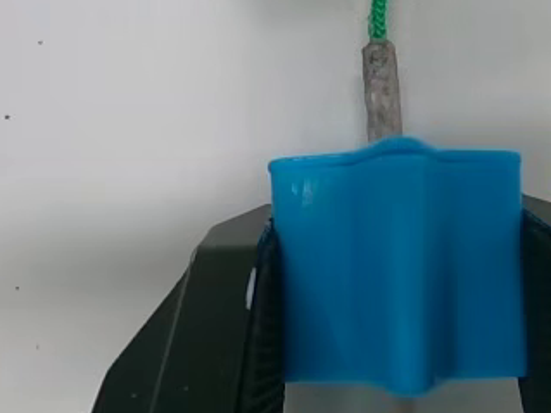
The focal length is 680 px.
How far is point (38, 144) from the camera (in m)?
0.10
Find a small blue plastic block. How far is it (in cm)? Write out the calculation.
Position in the image: (398, 228)
Endpoints: (393, 139), (406, 394)
Apparent size = sqrt((406 - 393)**2 + (394 - 139)**2) = 255 px
Real size ~ 3.0 cm
Depth = focal length * real size / apparent size = 680 * 3.0 / 255 = 8.0 cm
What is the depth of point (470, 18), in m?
0.10
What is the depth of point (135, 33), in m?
0.11
